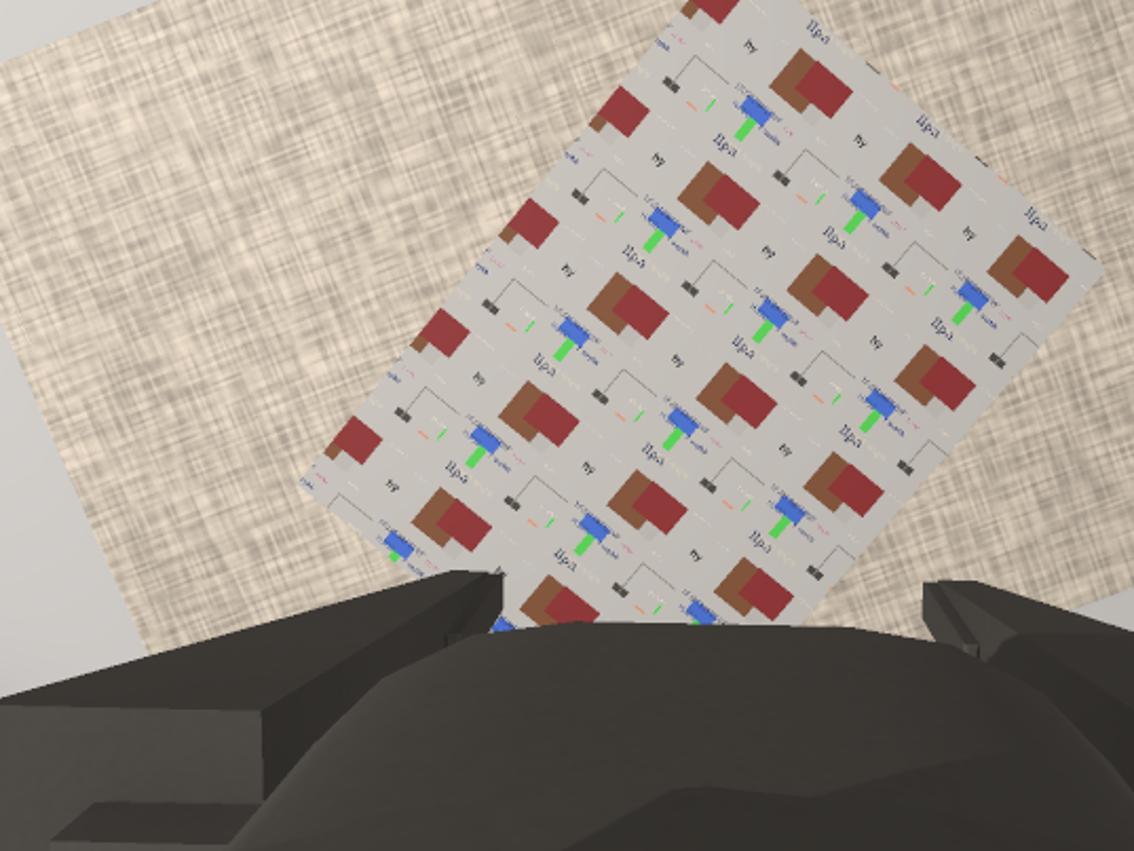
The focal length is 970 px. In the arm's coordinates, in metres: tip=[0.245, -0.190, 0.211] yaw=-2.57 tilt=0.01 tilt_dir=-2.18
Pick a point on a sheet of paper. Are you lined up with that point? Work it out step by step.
Sheet of paper: at (708, 338)
Going straight down, the gripper lands at: (708, 386)
Offset right in the image ≈ -0.001 m
Offset up in the image ≈ 0.021 m
Image right, in the arm's axes = (cos(yaw), sin(yaw)) = (cos(-2.57), sin(-2.57)) = (-0.841, -0.541)
Image up, in the arm's axes = (-sin(yaw), cos(yaw)) = (0.541, -0.841)
Move = offset right × image right + offset up × image up = -0.001 × (-0.841, -0.541) + 0.021 × (0.541, -0.841) = (0.012, -0.017) m
Target = tip + move = (0.245, -0.190) + (0.012, -0.017) = (0.257, -0.207) m
Length of the move = √(0.012² + (-0.017)²) = 0.021 m
Lined up (within 0.02 m)? 0.021 ≥ 0.02, so no
